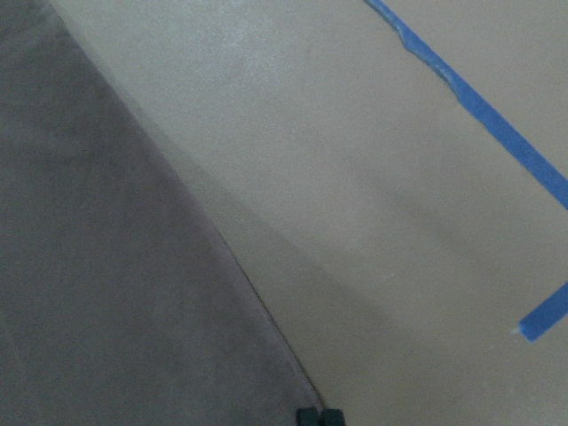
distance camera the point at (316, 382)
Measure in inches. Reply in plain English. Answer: The camera is separated from the point at (316, 382) by 7.7 inches.
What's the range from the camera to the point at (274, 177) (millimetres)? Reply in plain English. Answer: In this image, the depth of the point at (274, 177) is roughly 217 millimetres.
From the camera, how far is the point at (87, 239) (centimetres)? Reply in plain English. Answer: The range from the camera to the point at (87, 239) is 22.3 centimetres.
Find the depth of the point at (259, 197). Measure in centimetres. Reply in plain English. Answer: The distance between the lens and the point at (259, 197) is 21.7 centimetres.
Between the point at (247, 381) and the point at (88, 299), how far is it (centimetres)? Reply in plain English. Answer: From the point at (88, 299) to the point at (247, 381) it is 9.5 centimetres.
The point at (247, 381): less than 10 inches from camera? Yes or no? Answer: yes
